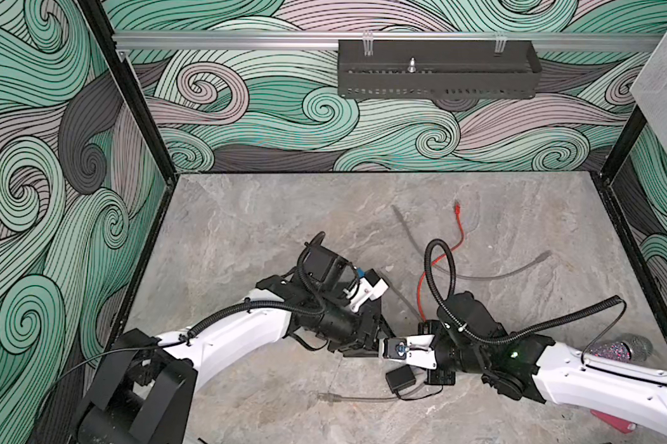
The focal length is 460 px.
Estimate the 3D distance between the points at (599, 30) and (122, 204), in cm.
112.9
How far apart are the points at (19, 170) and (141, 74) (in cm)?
40.0
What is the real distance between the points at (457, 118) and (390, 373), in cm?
64.8
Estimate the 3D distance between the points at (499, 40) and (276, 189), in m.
0.65
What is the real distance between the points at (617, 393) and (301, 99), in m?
0.90
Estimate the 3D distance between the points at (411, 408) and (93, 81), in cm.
91.1
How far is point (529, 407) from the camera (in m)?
0.85
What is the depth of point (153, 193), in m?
1.20
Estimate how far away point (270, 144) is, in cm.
125.6
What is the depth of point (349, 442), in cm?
81.0
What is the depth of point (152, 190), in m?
1.20
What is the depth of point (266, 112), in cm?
115.9
